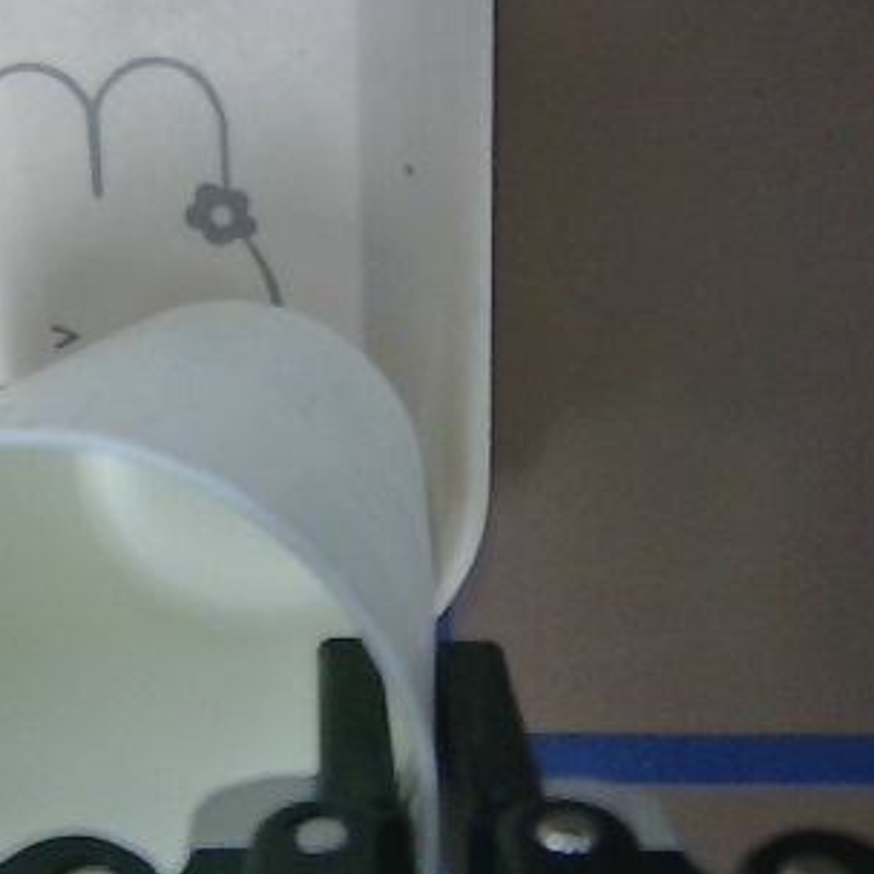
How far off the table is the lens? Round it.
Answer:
Approximately 20 cm.
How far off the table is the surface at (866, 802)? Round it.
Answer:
Approximately 0 cm.
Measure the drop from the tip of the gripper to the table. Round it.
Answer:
Approximately 6 cm.
